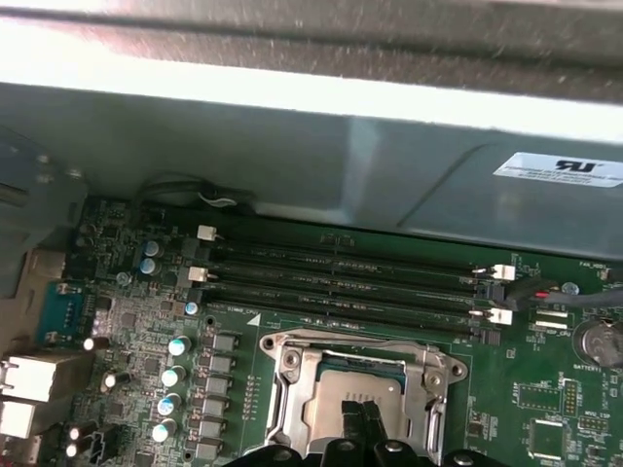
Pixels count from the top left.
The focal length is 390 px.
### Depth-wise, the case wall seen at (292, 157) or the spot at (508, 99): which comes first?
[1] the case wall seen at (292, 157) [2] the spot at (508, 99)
2

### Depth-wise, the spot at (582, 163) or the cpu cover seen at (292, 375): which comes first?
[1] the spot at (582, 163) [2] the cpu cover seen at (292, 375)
1

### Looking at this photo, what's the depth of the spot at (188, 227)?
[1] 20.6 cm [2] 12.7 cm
1

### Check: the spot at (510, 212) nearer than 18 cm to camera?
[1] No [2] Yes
2

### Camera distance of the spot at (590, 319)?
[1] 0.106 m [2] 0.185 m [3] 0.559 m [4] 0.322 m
2

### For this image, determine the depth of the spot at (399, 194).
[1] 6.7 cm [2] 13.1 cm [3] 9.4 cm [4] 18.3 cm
2

